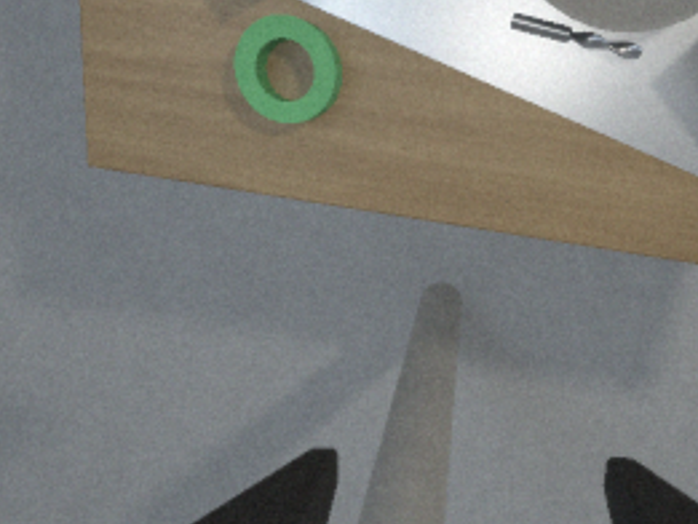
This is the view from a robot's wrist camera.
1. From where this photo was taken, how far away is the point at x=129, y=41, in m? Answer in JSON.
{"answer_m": 0.393}
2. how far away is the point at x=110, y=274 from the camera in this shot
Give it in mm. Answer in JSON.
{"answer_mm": 1469}
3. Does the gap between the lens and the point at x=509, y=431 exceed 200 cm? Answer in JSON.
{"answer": false}
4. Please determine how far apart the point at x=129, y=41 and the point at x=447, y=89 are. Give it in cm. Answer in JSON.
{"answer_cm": 18.0}
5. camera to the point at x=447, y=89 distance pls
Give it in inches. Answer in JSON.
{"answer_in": 14.3}
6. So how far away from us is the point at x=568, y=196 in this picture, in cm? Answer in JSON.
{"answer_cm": 36.3}
